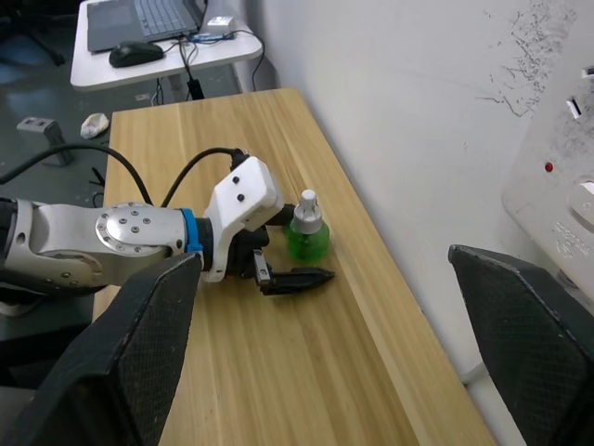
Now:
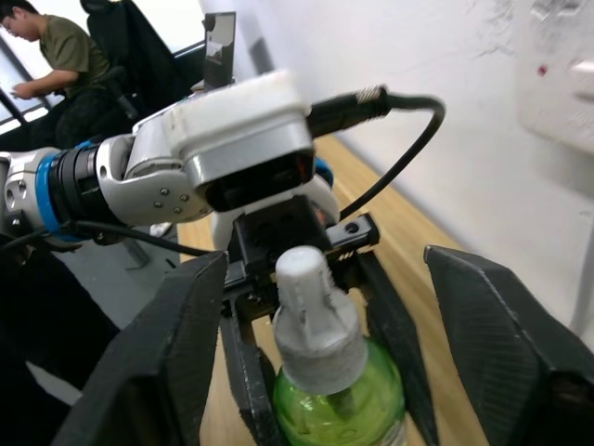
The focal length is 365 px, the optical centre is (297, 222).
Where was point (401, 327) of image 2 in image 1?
moved
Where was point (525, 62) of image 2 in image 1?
[535, 149]
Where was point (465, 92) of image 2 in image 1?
[456, 127]
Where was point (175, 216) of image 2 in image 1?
moved
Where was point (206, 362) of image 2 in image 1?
on the gripper
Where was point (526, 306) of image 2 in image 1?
on the gripper
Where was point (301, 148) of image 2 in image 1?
moved
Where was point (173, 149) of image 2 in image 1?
moved
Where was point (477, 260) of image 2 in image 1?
on the gripper
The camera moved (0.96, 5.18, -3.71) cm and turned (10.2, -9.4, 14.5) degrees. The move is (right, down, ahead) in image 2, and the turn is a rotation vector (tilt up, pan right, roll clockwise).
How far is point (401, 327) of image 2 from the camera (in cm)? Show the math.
Match in image 1: it moved, so can't triangulate
Depth by eye ≈ 13.4 cm
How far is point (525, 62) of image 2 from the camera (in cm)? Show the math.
Match in image 1: (535, 149)
Lens distortion: small
Without the rotation = (535, 149) rotated by (-10.2, 9.4, -14.5) degrees = (598, 140)
Parallax in y = 140 - 62 = 78 px
Pixels from centre = 140 - 222 = -82 px
Depth = (focal length × move down - pixels from centre × move ahead) / parallax = (365 × 5.18 - (-82) × (-3.71)) / 78 = (1890.7 - 304.22) / 78 = 1586.48 / 78 = 20.3 cm
